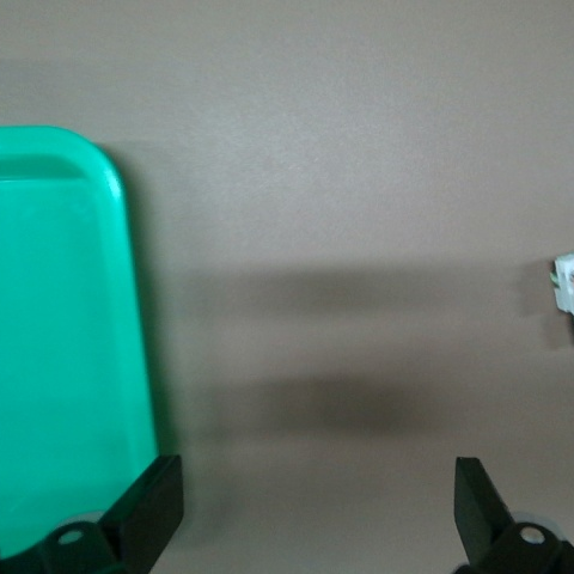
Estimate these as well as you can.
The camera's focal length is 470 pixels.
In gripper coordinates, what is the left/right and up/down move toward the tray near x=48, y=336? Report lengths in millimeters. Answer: Go 172 millimeters left and 25 millimeters up.
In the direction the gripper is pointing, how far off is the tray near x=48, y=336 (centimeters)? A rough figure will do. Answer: Estimated 12 centimeters.
